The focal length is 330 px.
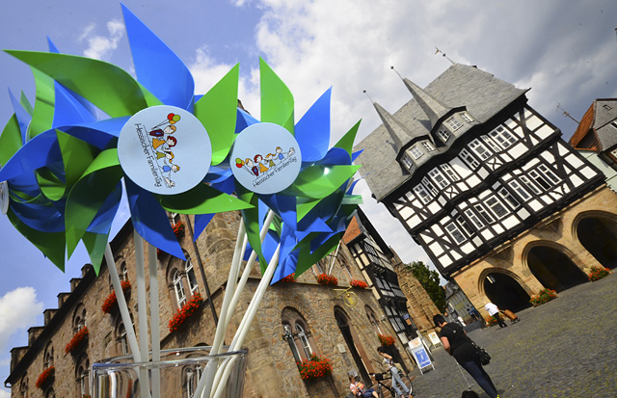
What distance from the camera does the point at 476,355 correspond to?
4.04m

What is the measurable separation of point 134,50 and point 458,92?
26112mm

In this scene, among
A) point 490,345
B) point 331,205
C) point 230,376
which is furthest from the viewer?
point 490,345

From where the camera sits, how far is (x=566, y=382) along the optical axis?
4246 millimetres

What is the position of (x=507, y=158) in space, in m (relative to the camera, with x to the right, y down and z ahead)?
(11.28, -2.29, 18.45)

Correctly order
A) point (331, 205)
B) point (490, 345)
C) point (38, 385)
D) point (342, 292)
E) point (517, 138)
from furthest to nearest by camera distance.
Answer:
1. point (517, 138)
2. point (38, 385)
3. point (342, 292)
4. point (490, 345)
5. point (331, 205)

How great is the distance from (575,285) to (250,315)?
21775 millimetres

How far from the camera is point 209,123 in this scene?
1317 mm

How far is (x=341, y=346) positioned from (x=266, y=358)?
143 inches

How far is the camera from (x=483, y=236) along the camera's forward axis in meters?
17.6

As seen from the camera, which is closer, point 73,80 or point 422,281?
point 73,80

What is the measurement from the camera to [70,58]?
1105 millimetres

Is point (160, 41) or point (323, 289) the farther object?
point (323, 289)

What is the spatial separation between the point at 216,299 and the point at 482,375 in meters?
6.32

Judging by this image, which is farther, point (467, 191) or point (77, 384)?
point (467, 191)

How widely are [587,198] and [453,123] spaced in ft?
25.8

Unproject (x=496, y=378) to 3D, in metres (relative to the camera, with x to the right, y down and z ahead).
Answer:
(3.44, 3.27, 5.94)

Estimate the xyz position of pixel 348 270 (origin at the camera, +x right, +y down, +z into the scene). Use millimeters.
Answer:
(2000, 3567, 16281)

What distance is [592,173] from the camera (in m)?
17.0

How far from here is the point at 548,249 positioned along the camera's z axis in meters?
20.4

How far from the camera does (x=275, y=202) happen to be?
150 cm

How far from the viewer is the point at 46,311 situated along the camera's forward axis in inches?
716

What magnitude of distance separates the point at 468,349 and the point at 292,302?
6.16 meters
